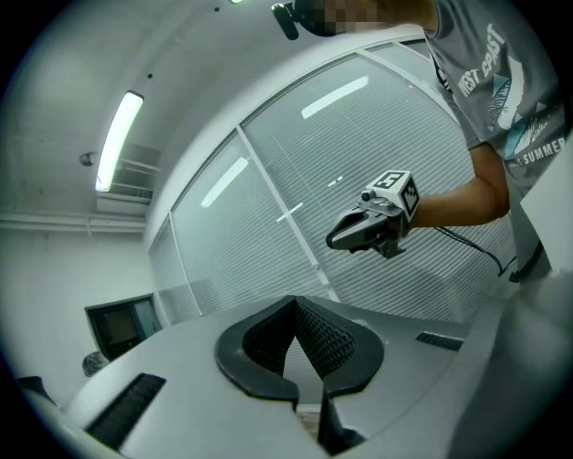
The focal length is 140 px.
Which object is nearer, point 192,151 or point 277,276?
point 277,276

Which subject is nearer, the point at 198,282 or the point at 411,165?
the point at 411,165

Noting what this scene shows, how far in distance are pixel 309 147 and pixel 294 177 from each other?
215 mm

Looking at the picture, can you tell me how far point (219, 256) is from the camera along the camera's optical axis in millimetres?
1030

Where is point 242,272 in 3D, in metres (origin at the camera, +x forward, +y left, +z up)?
(0.931, 0.314, -0.304)

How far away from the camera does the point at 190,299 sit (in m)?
1.24

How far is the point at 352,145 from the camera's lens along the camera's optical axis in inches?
26.14

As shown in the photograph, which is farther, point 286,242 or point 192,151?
point 192,151

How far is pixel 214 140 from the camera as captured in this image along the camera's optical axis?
3.708 feet

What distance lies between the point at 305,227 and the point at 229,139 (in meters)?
1.04

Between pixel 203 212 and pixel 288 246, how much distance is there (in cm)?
86.4

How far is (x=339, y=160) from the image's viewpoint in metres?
0.69

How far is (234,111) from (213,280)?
1.57 meters

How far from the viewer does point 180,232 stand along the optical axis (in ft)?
4.29

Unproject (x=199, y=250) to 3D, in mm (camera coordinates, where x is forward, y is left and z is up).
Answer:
(1145, 801, -194)

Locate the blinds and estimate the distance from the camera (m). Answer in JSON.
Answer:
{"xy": [261, 242], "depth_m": 0.872}

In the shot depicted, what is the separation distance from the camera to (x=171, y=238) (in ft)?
4.62

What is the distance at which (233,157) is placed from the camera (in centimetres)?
101.4
